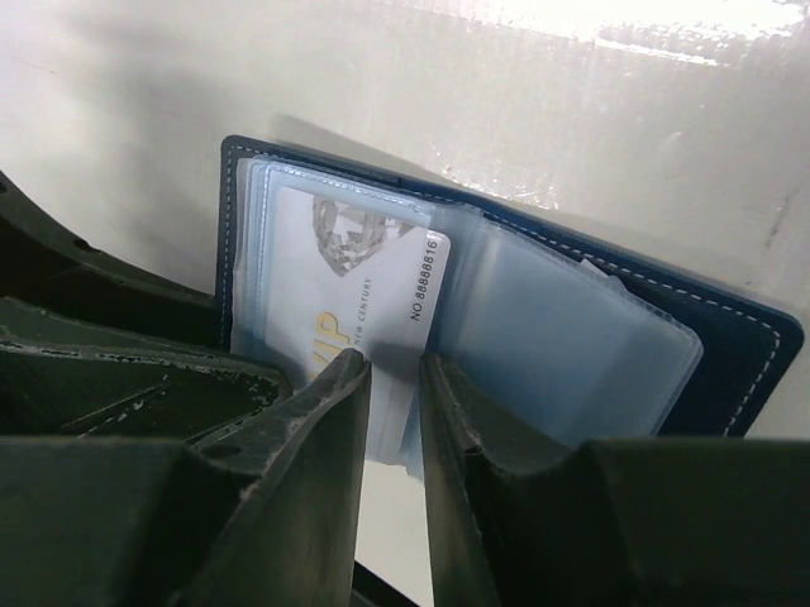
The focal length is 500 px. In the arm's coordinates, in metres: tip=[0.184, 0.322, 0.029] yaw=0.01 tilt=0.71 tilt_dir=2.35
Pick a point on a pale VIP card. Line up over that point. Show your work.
Pale VIP card: pixel (352, 277)
Going straight down, the gripper lands at: (401, 356)
Error right in the image ≈ -0.015 m
Error up in the image ≈ 0.024 m
Image right, in the arm's axes = (cos(yaw), sin(yaw)) = (cos(0.01), sin(0.01)) = (1.000, 0.010)
Image up, in the arm's axes = (-sin(yaw), cos(yaw)) = (-0.010, 1.000)
Move = error right * image right + error up * image up = -0.015 * (1.000, 0.010) + 0.024 * (-0.010, 1.000) = (-0.015, 0.024) m
New position = tip + move = (0.184, 0.322) + (-0.015, 0.024) = (0.169, 0.346) m
Distance to move = sqrt((-0.015)^2 + 0.024^2) = 0.028 m
Lined up already (within 0.02 m)? 0.028 >= 0.02, so no
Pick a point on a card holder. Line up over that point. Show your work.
Card holder: pixel (749, 342)
Going straight down, the gripper lands at: (401, 356)
Error right in the image ≈ 0.086 m
Error up in the image ≈ 0.023 m
Image right, in the arm's axes = (cos(yaw), sin(yaw)) = (cos(0.01), sin(0.01)) = (1.000, 0.010)
Image up, in the arm's axes = (-sin(yaw), cos(yaw)) = (-0.010, 1.000)
Move = error right * image right + error up * image up = 0.086 * (1.000, 0.010) + 0.023 * (-0.010, 1.000) = (0.086, 0.024) m
New position = tip + move = (0.184, 0.322) + (0.086, 0.024) = (0.270, 0.346) m
Distance to move = sqrt(0.086^2 + 0.024^2) = 0.089 m
Lined up already (within 0.02 m)? 0.089 >= 0.02, so no
